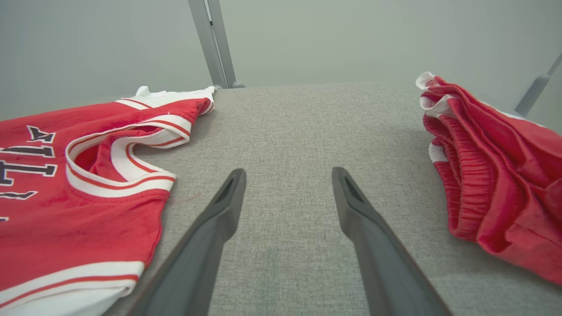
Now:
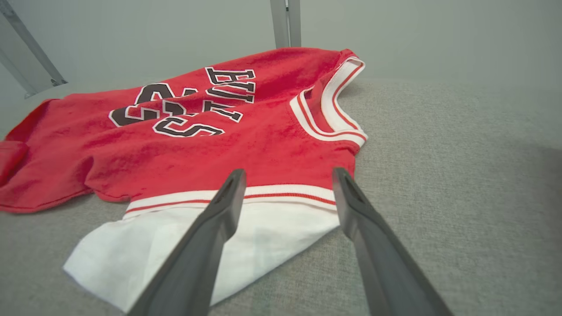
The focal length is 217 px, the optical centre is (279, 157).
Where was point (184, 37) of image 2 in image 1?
[110, 56]
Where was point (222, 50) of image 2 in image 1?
[153, 67]
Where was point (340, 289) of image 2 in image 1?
[220, 278]
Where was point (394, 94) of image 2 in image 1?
[299, 98]
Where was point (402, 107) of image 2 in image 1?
[302, 109]
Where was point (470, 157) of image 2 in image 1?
[349, 146]
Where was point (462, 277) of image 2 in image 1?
[327, 248]
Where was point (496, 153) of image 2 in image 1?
[371, 140]
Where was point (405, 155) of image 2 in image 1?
[296, 151]
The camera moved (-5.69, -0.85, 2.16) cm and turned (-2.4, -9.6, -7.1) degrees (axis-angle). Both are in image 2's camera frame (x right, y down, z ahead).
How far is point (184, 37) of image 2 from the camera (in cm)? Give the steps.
Match in image 1: (110, 56)
Lens distortion: too large to triangulate
Depth ≈ 65.2 cm
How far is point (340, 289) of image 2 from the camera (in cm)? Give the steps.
Match in image 1: (220, 278)
Lens distortion: small
Without the rotation = (220, 278) rotated by (2.4, 9.6, 7.1) degrees = (245, 257)
Shift in x = 245 - 340 = -95 px
Pixels from centre = 245 - 279 = -34 px
Depth = (focal length · move right - pixels from centre · move ahead) / shift = (217 · (-5.69) - (-34) · 2.16) / (-95) = (-1234.73 - (-73.44)) / (-95) = -1161.29 / (-95) = 12.2 cm
